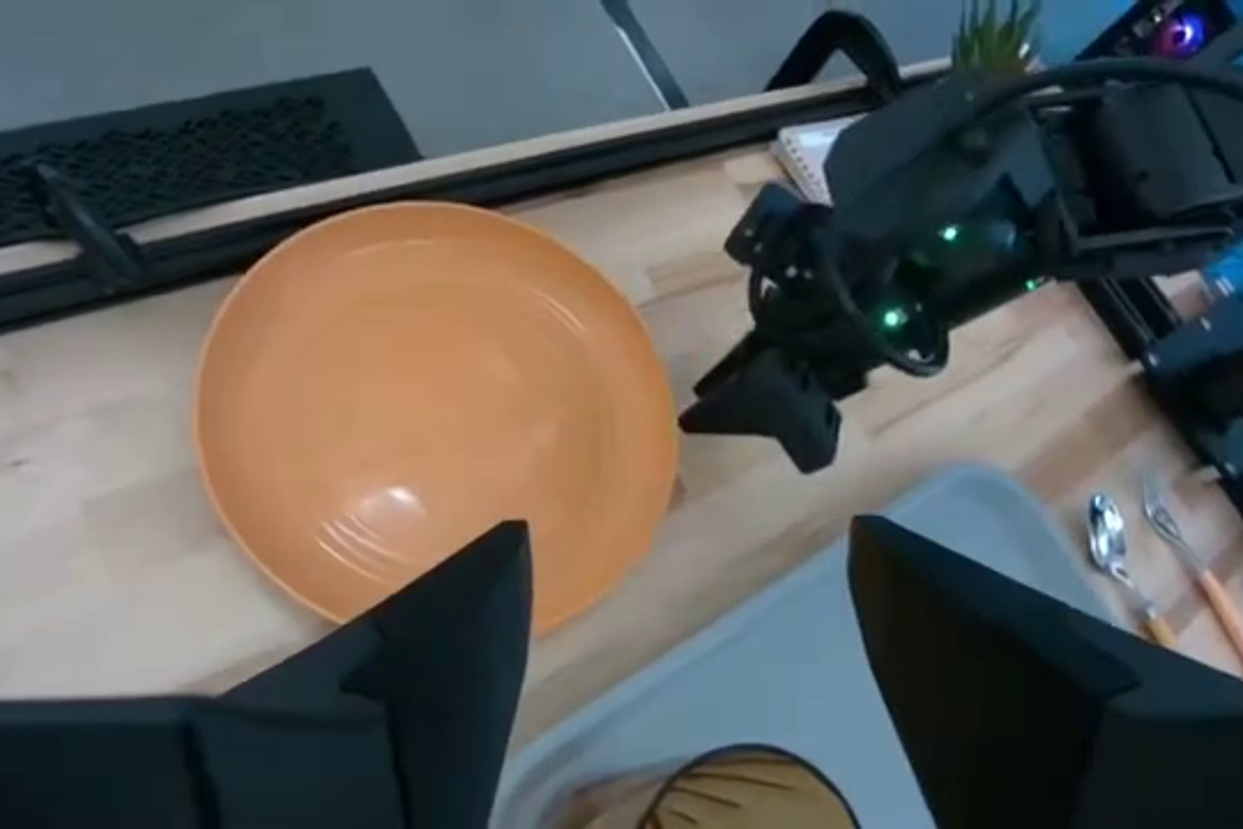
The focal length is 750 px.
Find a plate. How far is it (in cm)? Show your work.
Position in the image: (433, 390)
Endpoints: (196, 401), (676, 428)
Span in the image = √((676 - 196)² + (428 - 401)²) = 481 px
Actual span ≈ 25.1 cm
Distance from the camera = focal length · actual span / span in the image = 750 · 25.1 / 481 = 39.1 cm
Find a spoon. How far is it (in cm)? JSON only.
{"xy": [1108, 526], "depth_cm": 56.7}
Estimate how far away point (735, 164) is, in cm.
58.6
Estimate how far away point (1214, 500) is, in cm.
64.2
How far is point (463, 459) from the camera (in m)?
0.417
